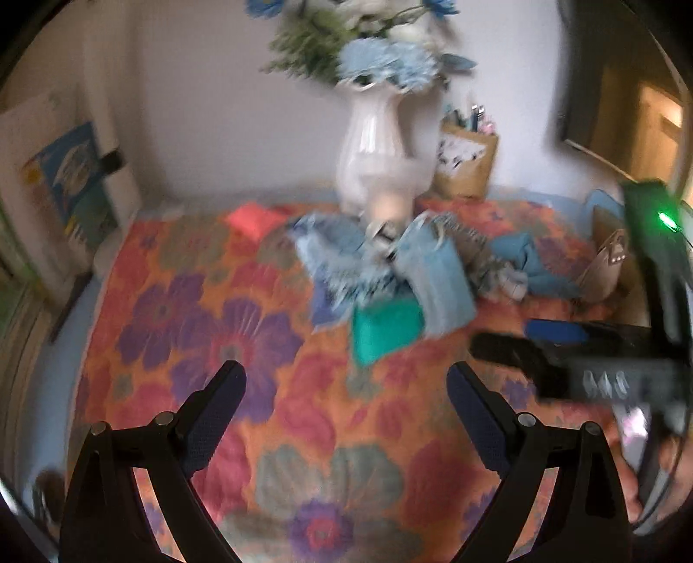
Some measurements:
Operator: Is the spot at (219, 176) at less than 53 cm from the camera? Write 1 for yes and 0 for no.
Robot: 1
Operator: Is the spot at (338, 359) at less than 46 cm from the camera? Write 1 for yes and 0 for no.
Robot: 1
Operator: Is the spot at (257, 239) at less than 10 cm from the camera? Write 1 for yes and 0 for no.
Robot: 0
Operator: Is the spot at (404, 348) at less than 40 cm from the camera? Write 1 for yes and 0 for no.
Robot: 1
Operator: Is the spot at (326, 474) at less than 9 cm from the camera? Write 1 for yes and 0 for no.
Robot: 0
Operator: Is the spot at (419, 341) at less than 13 cm from the camera? Write 1 for yes and 0 for no.
Robot: 0
Operator: Tell me the distance between the camera and the spot at (535, 117). (in cm)
Robot: ~34 cm
Operator: how far apart the spot at (535, 117) and the spot at (219, 176)
(in cm)
Robot: ~60 cm
